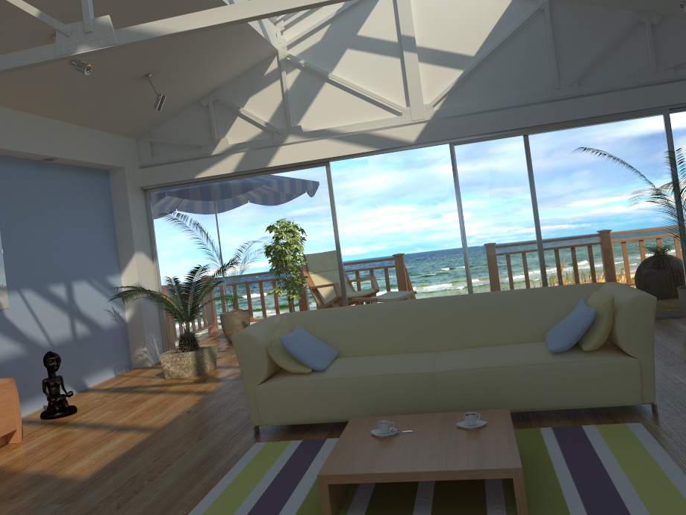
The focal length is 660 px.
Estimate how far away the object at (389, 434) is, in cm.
311.8
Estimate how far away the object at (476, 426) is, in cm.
307.5
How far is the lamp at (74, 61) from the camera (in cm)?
487.3
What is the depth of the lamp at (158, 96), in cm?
623.4
